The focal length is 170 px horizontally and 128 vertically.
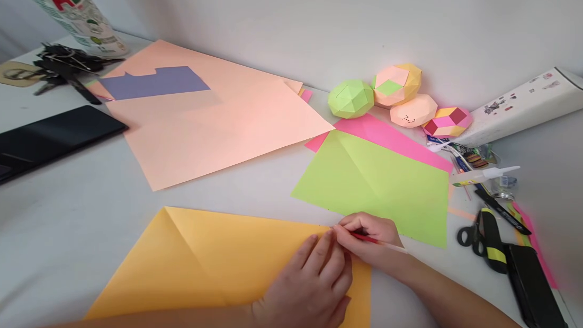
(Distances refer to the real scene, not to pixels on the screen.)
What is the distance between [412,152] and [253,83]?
1.296 feet

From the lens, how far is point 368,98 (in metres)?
0.309

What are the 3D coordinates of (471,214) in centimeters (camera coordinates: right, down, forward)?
(37.0, 13.9, 28.9)

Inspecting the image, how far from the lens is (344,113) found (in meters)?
0.327

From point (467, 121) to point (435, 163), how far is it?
0.445ft

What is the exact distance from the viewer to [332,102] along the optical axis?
329mm

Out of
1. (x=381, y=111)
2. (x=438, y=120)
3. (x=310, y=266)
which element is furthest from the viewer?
(x=381, y=111)

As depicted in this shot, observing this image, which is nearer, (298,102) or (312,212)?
(312,212)

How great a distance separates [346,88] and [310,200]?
10.75 inches

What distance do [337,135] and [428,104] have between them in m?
0.206

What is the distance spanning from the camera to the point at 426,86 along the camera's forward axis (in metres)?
0.355

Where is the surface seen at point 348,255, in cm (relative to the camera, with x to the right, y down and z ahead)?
(8.1, 17.3, 22.7)

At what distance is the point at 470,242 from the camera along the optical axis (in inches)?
9.94

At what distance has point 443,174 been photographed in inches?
12.70

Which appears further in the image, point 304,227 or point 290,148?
point 290,148

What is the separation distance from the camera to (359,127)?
0.362 metres

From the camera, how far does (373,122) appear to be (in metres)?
0.378

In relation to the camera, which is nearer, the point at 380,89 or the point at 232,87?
the point at 380,89

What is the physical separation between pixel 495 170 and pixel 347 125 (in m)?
0.298

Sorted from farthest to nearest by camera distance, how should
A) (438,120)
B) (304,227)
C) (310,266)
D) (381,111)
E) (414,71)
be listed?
(381,111) → (438,120) → (414,71) → (304,227) → (310,266)

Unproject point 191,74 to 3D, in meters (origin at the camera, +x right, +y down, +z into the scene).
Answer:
(-0.186, -0.225, 0.366)

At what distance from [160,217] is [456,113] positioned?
1.877 feet

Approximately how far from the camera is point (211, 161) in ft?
0.913
